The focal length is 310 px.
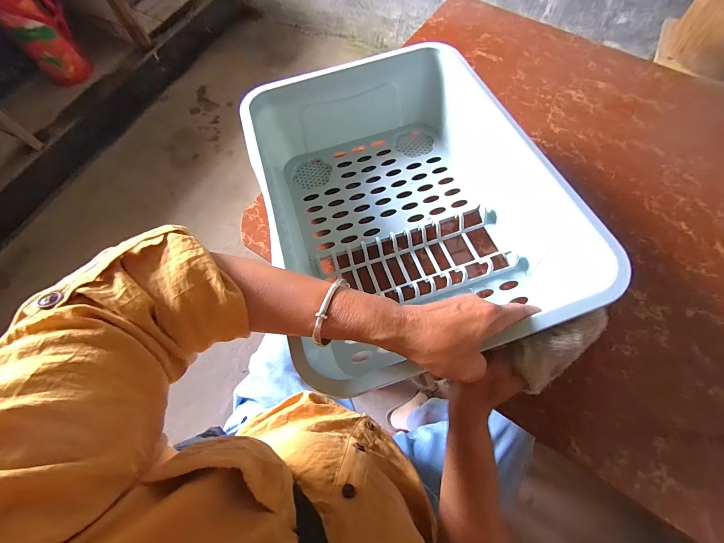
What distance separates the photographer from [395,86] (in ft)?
1.619

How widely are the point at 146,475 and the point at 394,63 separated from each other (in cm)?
55.5

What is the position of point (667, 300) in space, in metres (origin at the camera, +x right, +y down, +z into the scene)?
(0.445, 0.042, 0.445)

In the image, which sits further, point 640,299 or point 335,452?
point 640,299

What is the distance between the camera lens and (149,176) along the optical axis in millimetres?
1248

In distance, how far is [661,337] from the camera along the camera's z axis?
422 millimetres

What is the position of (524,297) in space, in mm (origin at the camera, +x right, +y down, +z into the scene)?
(209, 33, 393)

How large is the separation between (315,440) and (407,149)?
1.503 feet

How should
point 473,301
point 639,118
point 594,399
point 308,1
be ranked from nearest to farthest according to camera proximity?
point 473,301 → point 594,399 → point 639,118 → point 308,1

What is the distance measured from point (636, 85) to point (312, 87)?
64.8cm

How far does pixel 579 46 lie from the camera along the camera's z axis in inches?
25.89

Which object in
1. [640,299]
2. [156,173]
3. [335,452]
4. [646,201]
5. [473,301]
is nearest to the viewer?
[473,301]

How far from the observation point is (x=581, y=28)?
116.8cm

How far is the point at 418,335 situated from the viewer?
22.7 cm

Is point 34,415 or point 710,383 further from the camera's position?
point 710,383

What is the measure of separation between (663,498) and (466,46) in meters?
0.818

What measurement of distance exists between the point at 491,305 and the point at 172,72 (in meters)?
1.898

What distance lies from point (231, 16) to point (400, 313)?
2.150 meters

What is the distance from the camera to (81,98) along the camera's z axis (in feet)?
4.149

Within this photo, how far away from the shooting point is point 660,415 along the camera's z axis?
38.2 cm

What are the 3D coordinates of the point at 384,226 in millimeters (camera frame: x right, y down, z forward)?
(34, -68, 461)

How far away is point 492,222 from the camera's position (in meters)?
0.442

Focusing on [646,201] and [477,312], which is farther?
[646,201]
